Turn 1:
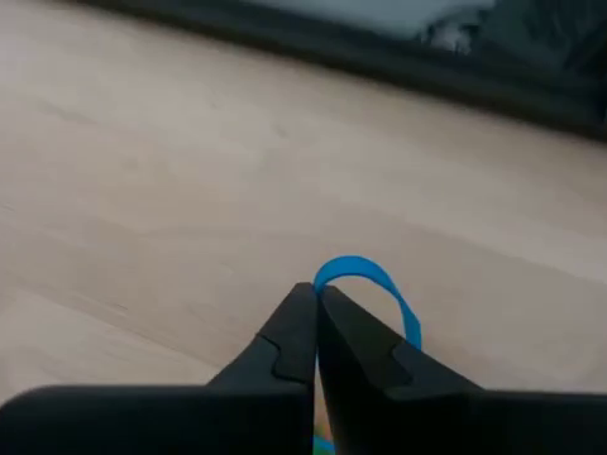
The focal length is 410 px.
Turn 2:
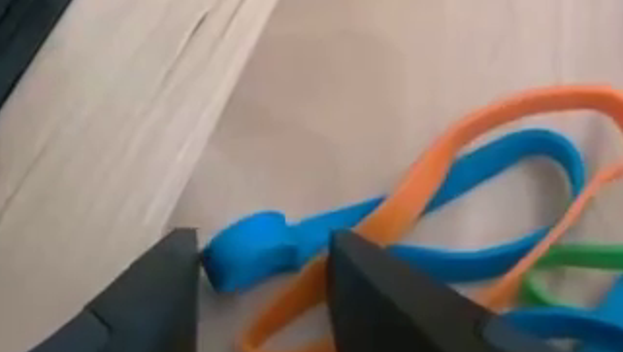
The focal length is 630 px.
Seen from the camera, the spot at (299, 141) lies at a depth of 13 centimeters.
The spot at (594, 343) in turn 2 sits 10 centimeters from the camera.
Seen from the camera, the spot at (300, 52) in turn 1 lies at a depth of 21 centimeters.
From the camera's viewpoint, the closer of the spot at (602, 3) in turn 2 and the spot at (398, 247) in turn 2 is the spot at (398, 247) in turn 2.
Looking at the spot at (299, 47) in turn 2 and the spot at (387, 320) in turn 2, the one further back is the spot at (299, 47) in turn 2.
